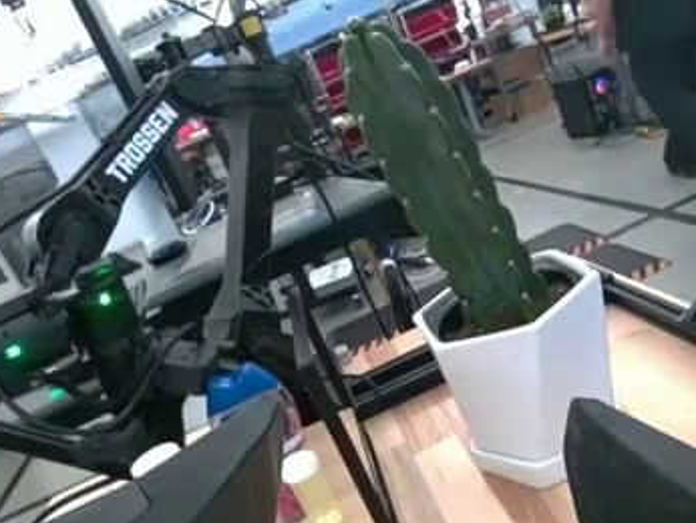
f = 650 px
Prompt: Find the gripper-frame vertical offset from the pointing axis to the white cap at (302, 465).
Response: 19.9 centimeters down

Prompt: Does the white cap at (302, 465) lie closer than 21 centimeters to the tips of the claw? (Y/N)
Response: N

